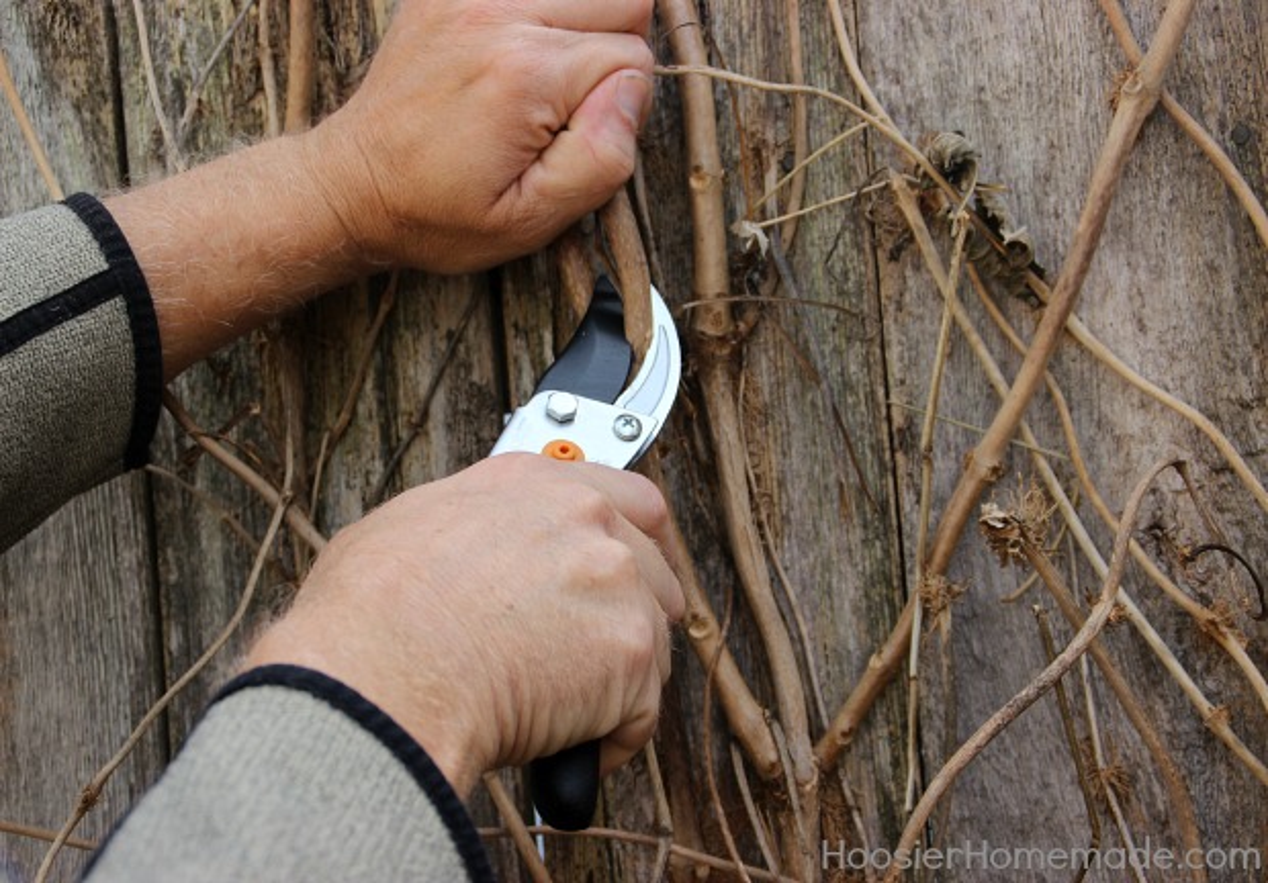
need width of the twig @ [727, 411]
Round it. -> 1 cm
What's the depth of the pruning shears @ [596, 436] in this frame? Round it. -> 65 cm
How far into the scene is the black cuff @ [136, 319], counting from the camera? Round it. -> 66 cm
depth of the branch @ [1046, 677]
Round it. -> 60 cm
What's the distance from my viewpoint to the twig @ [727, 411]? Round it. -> 73 cm
